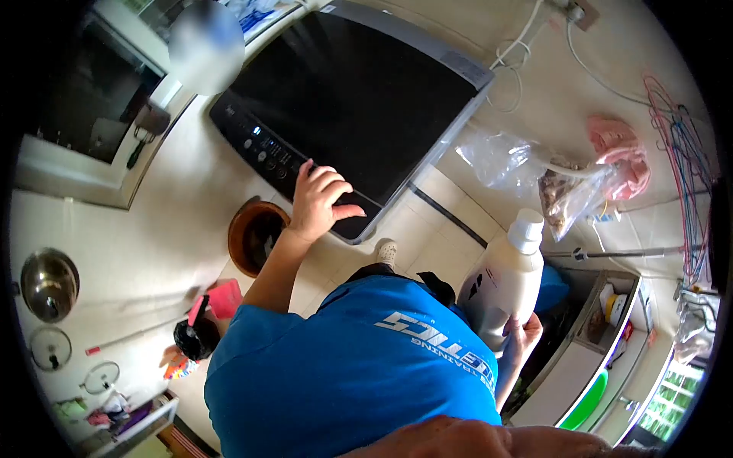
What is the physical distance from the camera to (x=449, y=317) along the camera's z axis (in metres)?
0.30

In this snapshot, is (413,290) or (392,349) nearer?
(392,349)

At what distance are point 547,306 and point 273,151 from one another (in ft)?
5.09

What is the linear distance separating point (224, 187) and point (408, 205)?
982 millimetres

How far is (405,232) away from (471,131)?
2.371ft

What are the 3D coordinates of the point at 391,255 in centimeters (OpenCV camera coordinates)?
(12.4, 10.6, 131.2)

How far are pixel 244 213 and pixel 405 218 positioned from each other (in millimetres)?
912

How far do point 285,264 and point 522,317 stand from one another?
399 millimetres

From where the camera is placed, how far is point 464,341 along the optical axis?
0.27 metres

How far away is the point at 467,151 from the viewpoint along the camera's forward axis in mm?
707

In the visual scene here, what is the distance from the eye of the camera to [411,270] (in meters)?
1.32

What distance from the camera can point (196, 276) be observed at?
109.3 centimetres

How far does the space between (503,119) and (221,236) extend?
1.46 meters

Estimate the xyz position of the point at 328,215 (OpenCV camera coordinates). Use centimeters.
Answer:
(-6.4, -3.2, 35.7)

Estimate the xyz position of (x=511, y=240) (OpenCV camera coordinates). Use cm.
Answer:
(22.3, 0.6, 32.3)

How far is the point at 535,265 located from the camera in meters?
0.31

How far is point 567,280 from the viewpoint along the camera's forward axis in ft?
3.46

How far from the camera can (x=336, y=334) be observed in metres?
0.22

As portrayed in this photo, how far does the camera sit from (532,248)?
30.3cm

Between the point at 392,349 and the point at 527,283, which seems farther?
the point at 527,283
